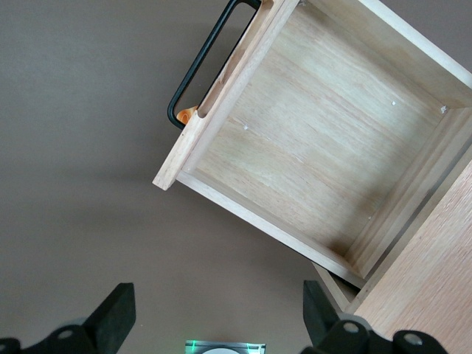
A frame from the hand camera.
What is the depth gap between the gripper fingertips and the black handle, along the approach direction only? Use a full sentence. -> Looking down the gripper's axis, the fingertips are behind the black handle by 19.7cm.
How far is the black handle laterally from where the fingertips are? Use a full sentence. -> Seen from the wrist camera, the black handle is offset from the fingertips by 4.6cm to the left.
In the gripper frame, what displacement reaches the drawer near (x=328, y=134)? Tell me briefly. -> Go 14.1cm to the right, 7.7cm up and 25.4cm forward.
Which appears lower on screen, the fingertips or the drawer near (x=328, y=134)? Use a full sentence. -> The fingertips are lower in the frame.
